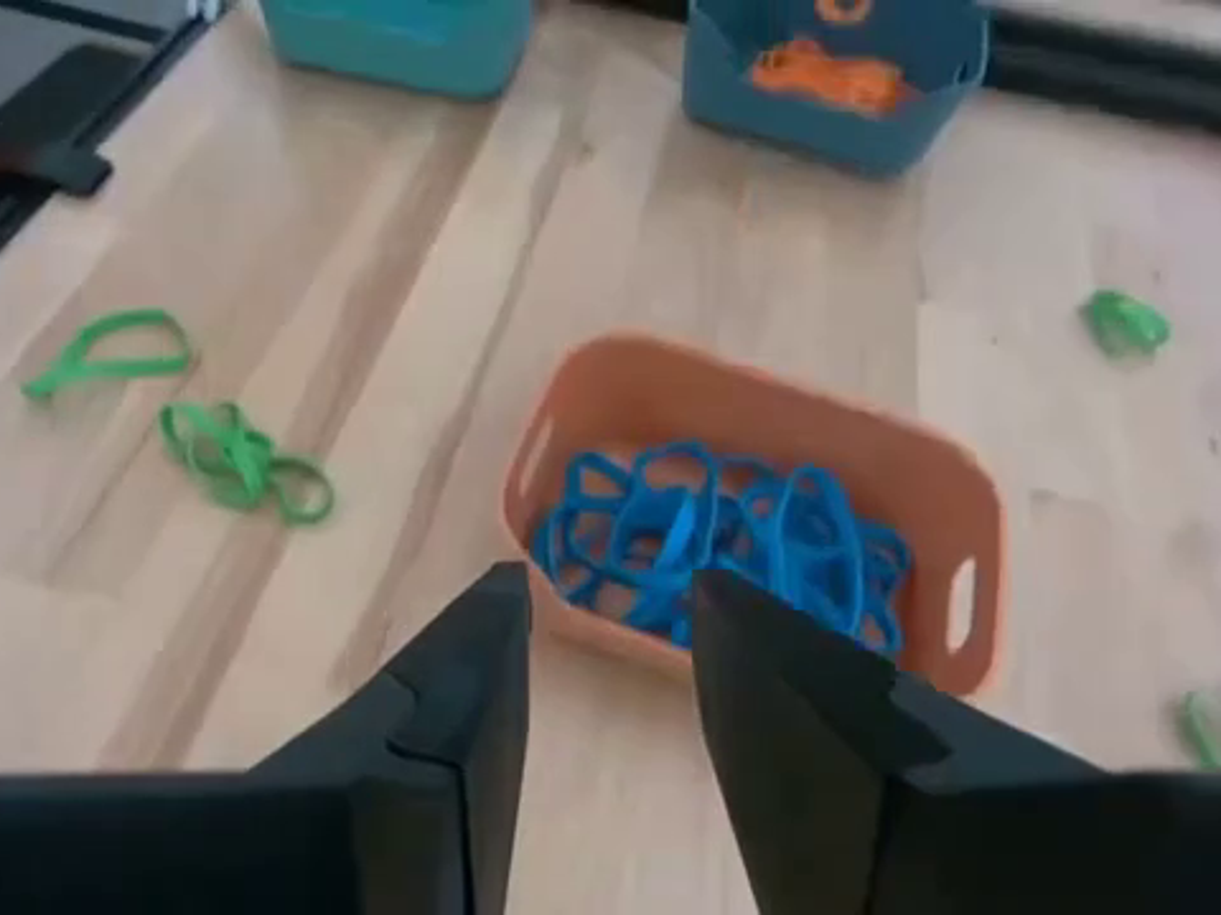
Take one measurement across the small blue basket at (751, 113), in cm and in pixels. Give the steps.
Actual span ≈ 14.3 cm
Edge pixels: (685, 88), (972, 88)
Apparent span = 972 - 685 = 287 px
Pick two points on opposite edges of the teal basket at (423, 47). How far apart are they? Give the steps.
Actual span ≈ 13.7 cm
Edge pixels: (275, 49), (522, 49)
Apparent span = 522 - 275 = 247 px
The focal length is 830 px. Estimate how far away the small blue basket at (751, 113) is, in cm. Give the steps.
Distance = focal length * actual span / apparent span = 830 * 14.3 / 287 = 41.4 cm
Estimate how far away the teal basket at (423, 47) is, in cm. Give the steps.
Distance = focal length * actual span / apparent span = 830 * 13.7 / 247 = 46.0 cm
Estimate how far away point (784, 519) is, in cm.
28.4
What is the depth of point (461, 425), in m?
0.338
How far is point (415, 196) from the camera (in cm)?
41.3
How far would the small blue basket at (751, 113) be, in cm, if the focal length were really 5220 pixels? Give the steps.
Distance = focal length * actual span / apparent span = 5220 * 14.3 / 287 = 260.1 cm
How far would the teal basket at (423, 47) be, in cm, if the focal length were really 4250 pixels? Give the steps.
Distance = focal length * actual span / apparent span = 4250 * 13.7 / 247 = 235.7 cm
